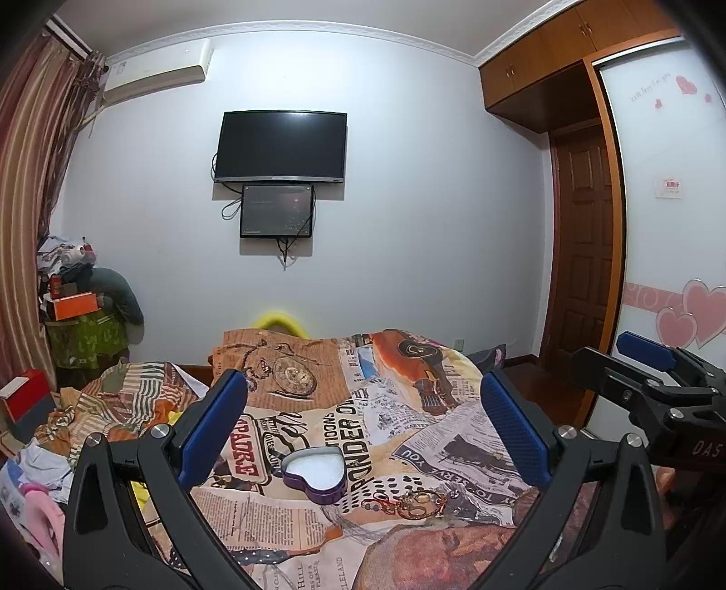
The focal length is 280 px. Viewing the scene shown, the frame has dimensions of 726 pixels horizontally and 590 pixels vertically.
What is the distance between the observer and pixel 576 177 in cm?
156.6

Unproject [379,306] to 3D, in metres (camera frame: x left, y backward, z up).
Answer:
(-0.095, -1.703, -0.083)

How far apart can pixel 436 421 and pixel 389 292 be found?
1.228 meters

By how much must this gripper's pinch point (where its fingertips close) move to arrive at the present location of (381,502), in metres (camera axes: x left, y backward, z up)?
(-0.023, -0.145, -0.227)

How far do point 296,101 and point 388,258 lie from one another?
1.137 m

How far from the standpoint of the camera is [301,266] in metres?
1.548

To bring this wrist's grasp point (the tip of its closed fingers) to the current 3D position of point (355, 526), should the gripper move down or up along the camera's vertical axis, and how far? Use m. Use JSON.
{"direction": "down", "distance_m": 0.232}

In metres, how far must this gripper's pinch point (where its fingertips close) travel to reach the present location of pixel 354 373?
0.755

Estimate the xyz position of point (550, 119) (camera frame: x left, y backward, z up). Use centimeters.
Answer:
(-145.8, -149.8, 135.6)

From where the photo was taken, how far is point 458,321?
1.868m

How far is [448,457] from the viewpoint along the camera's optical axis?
0.385 meters

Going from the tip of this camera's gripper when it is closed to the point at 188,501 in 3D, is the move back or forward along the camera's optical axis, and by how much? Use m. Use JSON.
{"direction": "back", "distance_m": 0.089}

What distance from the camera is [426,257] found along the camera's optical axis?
172.5 cm

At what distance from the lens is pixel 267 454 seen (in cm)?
38.4

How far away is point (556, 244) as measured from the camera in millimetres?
1856

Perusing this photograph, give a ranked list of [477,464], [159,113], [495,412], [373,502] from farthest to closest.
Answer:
1. [159,113]
2. [477,464]
3. [373,502]
4. [495,412]

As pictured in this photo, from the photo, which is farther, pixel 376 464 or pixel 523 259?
pixel 523 259

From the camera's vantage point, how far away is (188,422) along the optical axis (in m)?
0.070

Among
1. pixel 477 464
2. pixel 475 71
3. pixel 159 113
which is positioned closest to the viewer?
pixel 477 464

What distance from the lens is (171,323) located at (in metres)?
1.394

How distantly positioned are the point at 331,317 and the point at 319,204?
0.659m

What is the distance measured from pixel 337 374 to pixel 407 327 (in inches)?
39.84

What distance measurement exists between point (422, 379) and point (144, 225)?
170.2 cm

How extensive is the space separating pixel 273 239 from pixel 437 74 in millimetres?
1666

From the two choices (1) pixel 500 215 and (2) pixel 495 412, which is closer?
(2) pixel 495 412

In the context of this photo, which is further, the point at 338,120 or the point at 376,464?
the point at 338,120

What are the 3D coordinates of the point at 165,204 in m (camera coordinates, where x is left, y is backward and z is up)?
(1.171, -1.280, 0.516)
